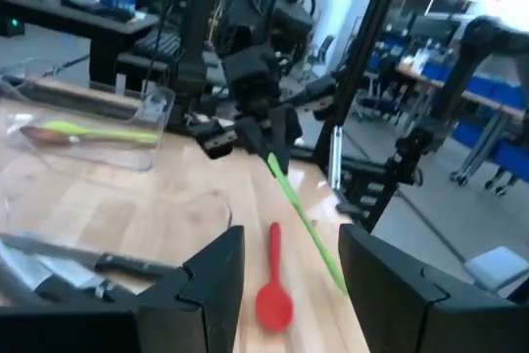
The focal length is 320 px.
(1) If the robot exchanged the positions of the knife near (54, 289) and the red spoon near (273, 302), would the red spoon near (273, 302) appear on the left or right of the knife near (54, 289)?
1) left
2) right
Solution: 1
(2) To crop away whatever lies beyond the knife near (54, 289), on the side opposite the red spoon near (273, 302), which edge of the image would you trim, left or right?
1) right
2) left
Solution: 2
